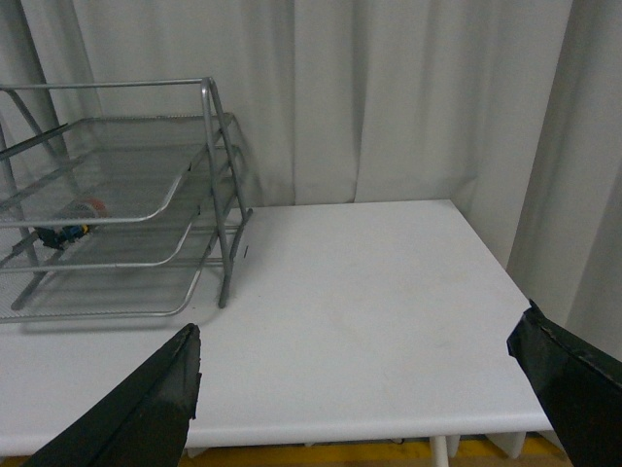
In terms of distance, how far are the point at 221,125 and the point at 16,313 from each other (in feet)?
1.239

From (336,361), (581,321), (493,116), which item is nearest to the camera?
(336,361)

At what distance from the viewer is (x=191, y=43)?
586mm

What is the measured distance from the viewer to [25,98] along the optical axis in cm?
63.1

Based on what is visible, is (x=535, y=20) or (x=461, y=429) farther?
(x=535, y=20)

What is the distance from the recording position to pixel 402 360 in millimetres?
427

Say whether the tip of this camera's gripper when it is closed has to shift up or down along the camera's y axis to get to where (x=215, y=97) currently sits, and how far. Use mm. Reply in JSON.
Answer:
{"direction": "up", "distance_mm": 214}

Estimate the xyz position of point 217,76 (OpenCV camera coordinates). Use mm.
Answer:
(-151, -259, 616)

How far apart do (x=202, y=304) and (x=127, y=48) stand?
412 mm

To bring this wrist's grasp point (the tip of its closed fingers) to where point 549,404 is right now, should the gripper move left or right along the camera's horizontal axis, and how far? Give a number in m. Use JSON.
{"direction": "right", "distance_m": 0.047}

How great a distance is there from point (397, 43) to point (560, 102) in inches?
11.73

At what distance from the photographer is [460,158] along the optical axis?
717 mm

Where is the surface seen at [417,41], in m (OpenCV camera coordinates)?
(0.165, -0.306, 0.597)

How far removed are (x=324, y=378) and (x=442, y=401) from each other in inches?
4.75

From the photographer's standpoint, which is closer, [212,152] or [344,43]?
[212,152]

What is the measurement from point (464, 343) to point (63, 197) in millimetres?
538

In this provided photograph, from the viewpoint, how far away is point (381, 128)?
2.198 feet

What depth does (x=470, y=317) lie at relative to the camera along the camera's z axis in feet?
1.584

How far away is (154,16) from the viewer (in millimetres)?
566

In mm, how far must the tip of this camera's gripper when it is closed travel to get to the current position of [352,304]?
420

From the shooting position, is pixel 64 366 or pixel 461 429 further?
pixel 64 366

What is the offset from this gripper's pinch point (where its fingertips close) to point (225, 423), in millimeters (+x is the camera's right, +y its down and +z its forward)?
(-90, 155, 269)

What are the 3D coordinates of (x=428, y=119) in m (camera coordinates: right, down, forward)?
(0.203, -0.207, 0.670)

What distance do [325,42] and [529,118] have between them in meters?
0.344

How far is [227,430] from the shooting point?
36.3cm

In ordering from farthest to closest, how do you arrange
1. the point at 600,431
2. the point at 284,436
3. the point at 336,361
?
the point at 336,361, the point at 284,436, the point at 600,431

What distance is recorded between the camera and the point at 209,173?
513mm
